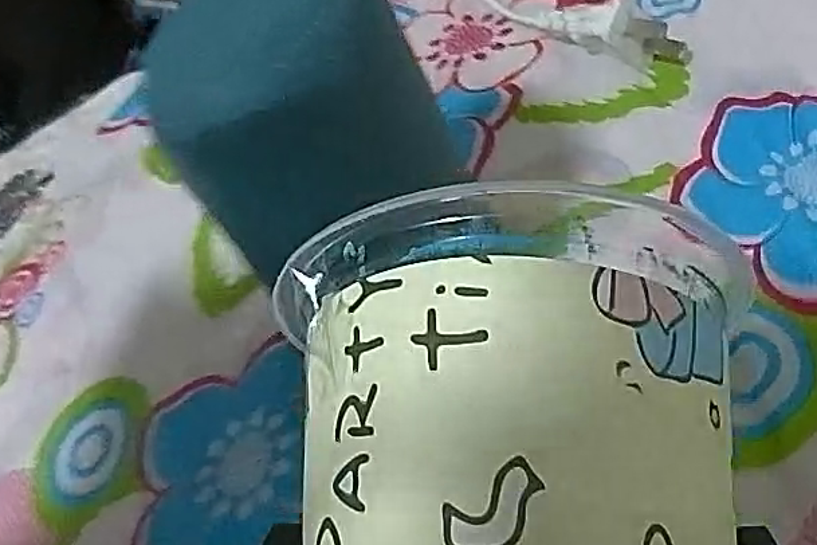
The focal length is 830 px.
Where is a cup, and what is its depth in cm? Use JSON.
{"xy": [521, 426], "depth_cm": 9.2}
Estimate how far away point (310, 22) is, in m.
0.143
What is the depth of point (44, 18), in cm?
72.9
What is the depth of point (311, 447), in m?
0.104
